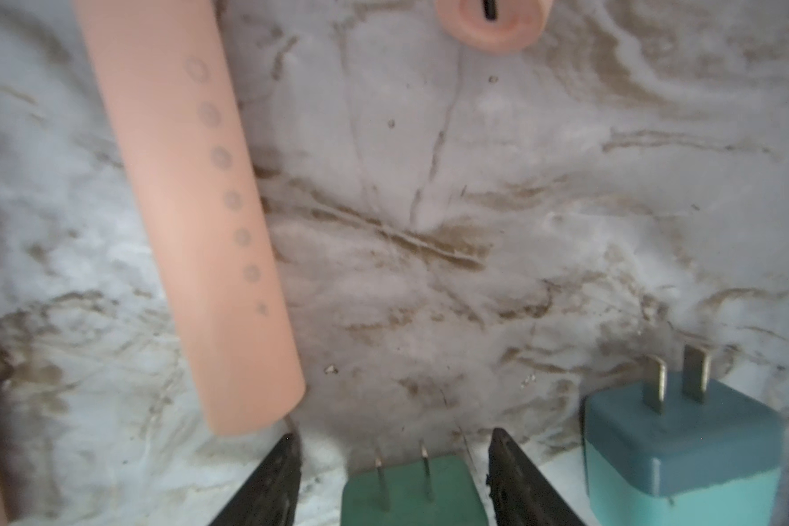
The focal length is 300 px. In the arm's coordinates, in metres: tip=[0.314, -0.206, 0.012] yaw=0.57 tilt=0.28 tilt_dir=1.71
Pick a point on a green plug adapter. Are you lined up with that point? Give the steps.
Green plug adapter: at (412, 500)
Where the gripper would land: (390, 443)
Error right in the picture ≈ 0.005 m
Error up in the picture ≈ -0.007 m
Picture right, in the arm's axes = (cos(yaw), sin(yaw)) = (cos(0.57), sin(0.57)) = (0.842, 0.540)
Picture up, in the arm's axes = (-sin(yaw), cos(yaw)) = (-0.540, 0.842)
Move = error right * picture right + error up * picture up = 0.005 * (0.842, 0.540) + (-0.007) * (-0.540, 0.842) = (0.008, -0.003) m
Target = tip + move = (0.314, -0.206) + (0.008, -0.003) = (0.322, -0.209) m
Length of the move = sqrt(0.008^2 + (-0.003)^2) = 0.009 m
Lined up (within 0.02 m)? 0.009 < 0.02, so yes
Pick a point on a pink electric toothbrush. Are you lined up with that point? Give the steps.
Pink electric toothbrush: at (200, 208)
Where the gripper would land: (390, 443)
Error right in the picture ≈ -0.040 m
Error up in the picture ≈ 0.069 m
Picture right, in the arm's axes = (cos(yaw), sin(yaw)) = (cos(0.57), sin(0.57)) = (0.842, 0.540)
Picture up, in the arm's axes = (-sin(yaw), cos(yaw)) = (-0.540, 0.842)
Move = error right * picture right + error up * picture up = -0.040 * (0.842, 0.540) + 0.069 * (-0.540, 0.842) = (-0.071, 0.036) m
Target = tip + move = (0.314, -0.206) + (-0.071, 0.036) = (0.243, -0.170) m
Length of the move = sqrt((-0.071)^2 + 0.036^2) = 0.080 m
Lined up (within 0.02 m)? 0.080 >= 0.02, so no
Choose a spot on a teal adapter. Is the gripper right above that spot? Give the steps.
Teal adapter: at (681, 444)
Where the gripper would land: (390, 443)
Error right in the picture ≈ 0.074 m
Error up in the picture ≈ 0.013 m
Picture right, in the arm's axes = (cos(yaw), sin(yaw)) = (cos(0.57), sin(0.57)) = (0.842, 0.540)
Picture up, in the arm's axes = (-sin(yaw), cos(yaw)) = (-0.540, 0.842)
Move = error right * picture right + error up * picture up = 0.074 * (0.842, 0.540) + 0.013 * (-0.540, 0.842) = (0.055, 0.051) m
Target = tip + move = (0.314, -0.206) + (0.055, 0.051) = (0.369, -0.155) m
Length of the move = sqrt(0.055^2 + 0.051^2) = 0.075 m
Lined up (within 0.02 m)? 0.075 >= 0.02, so no
